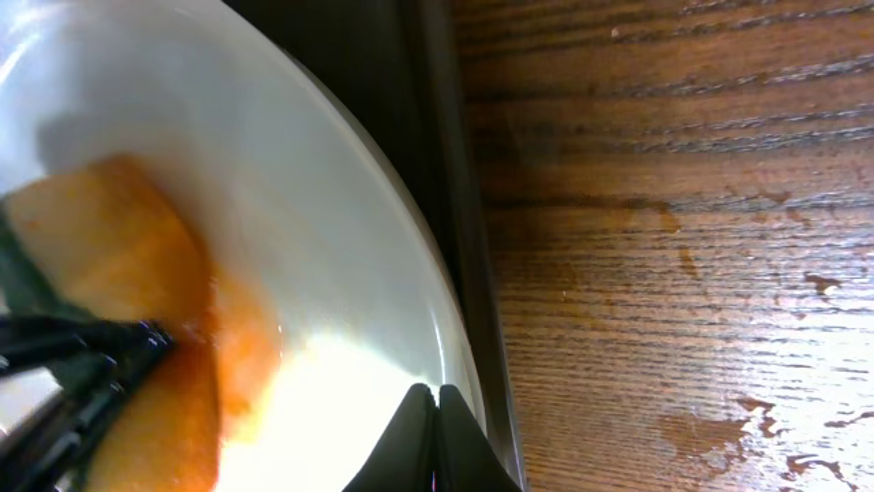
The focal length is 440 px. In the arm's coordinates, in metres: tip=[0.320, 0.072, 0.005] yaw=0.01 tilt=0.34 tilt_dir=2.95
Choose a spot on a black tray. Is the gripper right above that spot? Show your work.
Black tray: at (374, 45)
Spot straight below the gripper: (446, 378)
Gap right in the image ≈ -0.017 m
Gap up in the image ≈ 0.071 m
Image right, in the arm's axes = (cos(yaw), sin(yaw)) = (cos(0.01), sin(0.01)) = (1.000, 0.010)
Image up, in the arm's axes = (-sin(yaw), cos(yaw)) = (-0.010, 1.000)
Move = gap right × image right + gap up × image up = -0.017 × (1.000, 0.010) + 0.071 × (-0.010, 1.000) = (-0.018, 0.071) m
New position = tip + move = (0.320, 0.072) + (-0.018, 0.071) = (0.302, 0.143) m
Length of the move = √((-0.018)² + 0.071²) = 0.073 m
Lined up (within 0.02 m)? 0.073 ≥ 0.02, so no
